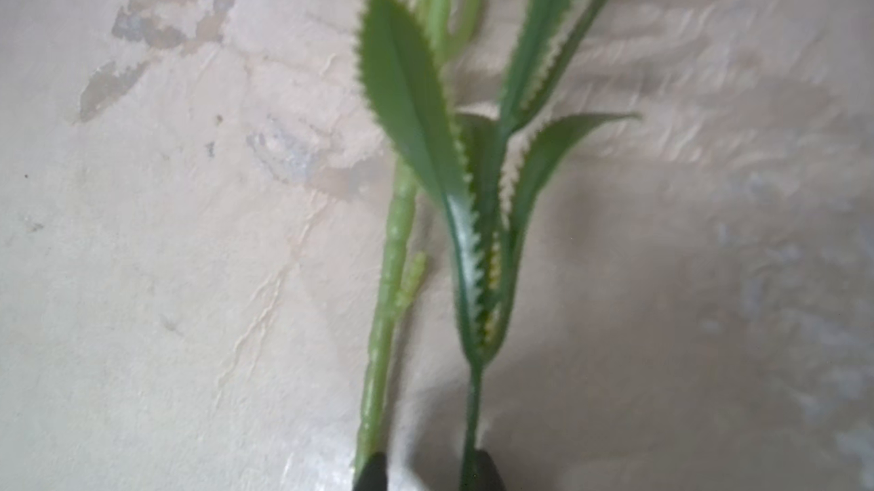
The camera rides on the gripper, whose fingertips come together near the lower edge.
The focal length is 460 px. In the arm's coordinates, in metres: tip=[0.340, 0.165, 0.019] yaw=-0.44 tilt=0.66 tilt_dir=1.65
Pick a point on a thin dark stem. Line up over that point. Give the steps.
Thin dark stem: pixel (470, 407)
Where the gripper would land: (446, 468)
Gap right in the image ~ 0.009 m
Gap up in the image ~ 0.016 m
Image right, in the arm's axes = (cos(yaw), sin(yaw)) = (cos(-0.44), sin(-0.44)) = (0.905, -0.426)
Image up, in the arm's axes = (-sin(yaw), cos(yaw)) = (0.426, 0.905)
Move = gap right * image right + gap up * image up = 0.009 * (0.905, -0.426) + 0.016 * (0.426, 0.905) = (0.015, 0.011) m
Target = tip + move = (0.340, 0.165) + (0.015, 0.011) = (0.355, 0.176) m
Length of the move = sqrt(0.015**2 + 0.011**2) = 0.019 m
Already lined up (within 0.02 m)? 0.019 < 0.02, so yes
